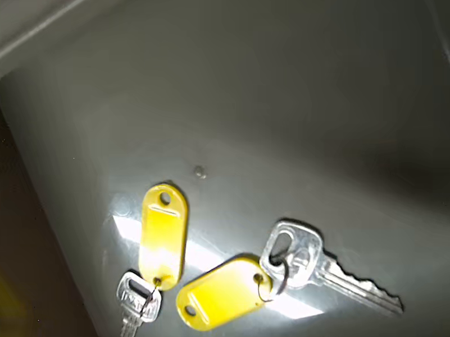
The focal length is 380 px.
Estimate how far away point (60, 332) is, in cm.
19.1
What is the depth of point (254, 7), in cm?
14.1
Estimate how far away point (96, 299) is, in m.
0.204
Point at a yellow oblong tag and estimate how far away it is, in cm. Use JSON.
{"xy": [223, 294], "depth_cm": 17.0}
